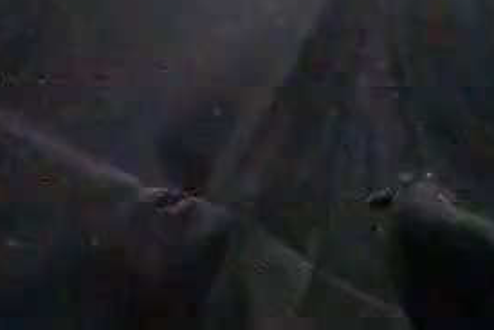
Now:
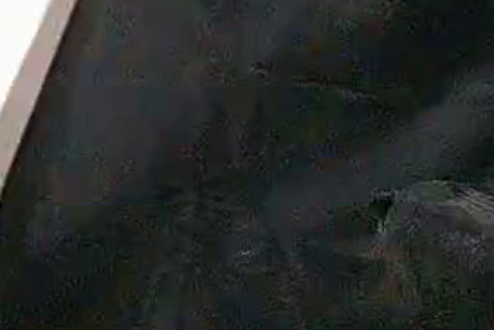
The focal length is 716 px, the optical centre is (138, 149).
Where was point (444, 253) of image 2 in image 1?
on the gripper
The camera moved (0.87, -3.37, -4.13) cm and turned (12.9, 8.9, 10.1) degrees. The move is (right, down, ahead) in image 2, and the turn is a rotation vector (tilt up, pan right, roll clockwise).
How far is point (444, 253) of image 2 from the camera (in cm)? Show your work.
Same point in image 1: it moves with the camera, so can't triangulate
Depth: about 8.5 cm
